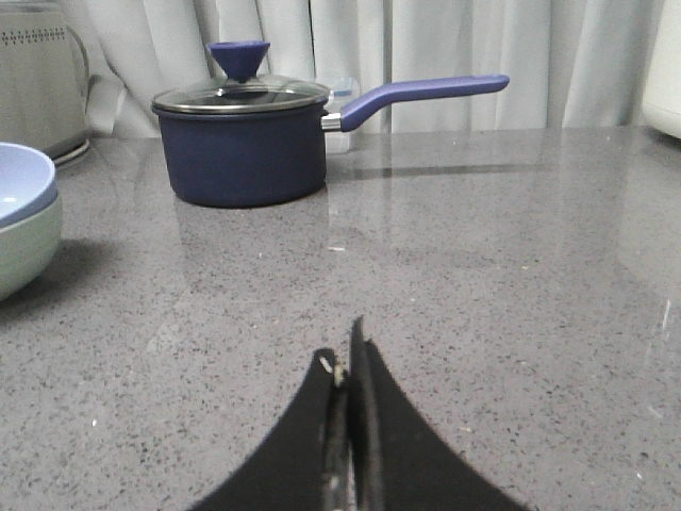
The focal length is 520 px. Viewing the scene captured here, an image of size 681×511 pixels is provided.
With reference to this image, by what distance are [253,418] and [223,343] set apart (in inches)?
2.47

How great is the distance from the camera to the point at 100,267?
37.2cm

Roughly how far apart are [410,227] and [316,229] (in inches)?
2.95

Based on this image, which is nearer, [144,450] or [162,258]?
[144,450]

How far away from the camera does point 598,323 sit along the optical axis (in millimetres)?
277

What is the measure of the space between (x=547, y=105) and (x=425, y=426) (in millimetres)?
710

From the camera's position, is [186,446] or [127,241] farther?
[127,241]

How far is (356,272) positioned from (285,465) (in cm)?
27.6

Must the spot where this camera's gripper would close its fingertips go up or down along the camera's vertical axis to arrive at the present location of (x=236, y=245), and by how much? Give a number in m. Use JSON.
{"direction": "up", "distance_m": 0.031}

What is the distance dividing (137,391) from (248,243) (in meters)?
0.17

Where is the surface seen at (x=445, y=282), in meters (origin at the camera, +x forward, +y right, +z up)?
(0.327, 0.063, -0.024)

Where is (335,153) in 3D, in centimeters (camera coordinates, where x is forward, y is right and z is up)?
(65.3, -1.1, 11.3)

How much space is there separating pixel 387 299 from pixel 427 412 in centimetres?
9.7

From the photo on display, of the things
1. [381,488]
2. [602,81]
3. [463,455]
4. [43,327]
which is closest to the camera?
[381,488]

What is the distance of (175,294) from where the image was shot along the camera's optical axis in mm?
331

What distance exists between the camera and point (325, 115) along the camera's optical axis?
19.59 inches

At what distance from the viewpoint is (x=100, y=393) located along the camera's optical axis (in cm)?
24.7

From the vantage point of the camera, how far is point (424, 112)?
2.382ft

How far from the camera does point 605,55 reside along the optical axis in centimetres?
66.7

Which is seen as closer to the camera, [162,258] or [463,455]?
[463,455]

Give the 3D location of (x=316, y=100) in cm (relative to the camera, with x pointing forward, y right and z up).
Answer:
(47.1, -2.5, 13.0)

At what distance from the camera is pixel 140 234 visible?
42.6 cm

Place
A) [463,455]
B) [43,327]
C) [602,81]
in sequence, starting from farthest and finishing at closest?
[602,81] > [43,327] > [463,455]

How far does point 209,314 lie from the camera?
0.31 m

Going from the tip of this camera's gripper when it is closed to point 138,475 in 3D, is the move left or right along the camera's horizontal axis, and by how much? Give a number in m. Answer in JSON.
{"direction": "left", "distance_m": 0.080}

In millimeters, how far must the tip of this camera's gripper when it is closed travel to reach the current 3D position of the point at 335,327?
170

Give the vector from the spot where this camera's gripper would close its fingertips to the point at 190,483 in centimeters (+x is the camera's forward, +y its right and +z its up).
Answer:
(8.0, -5.8, -5.8)
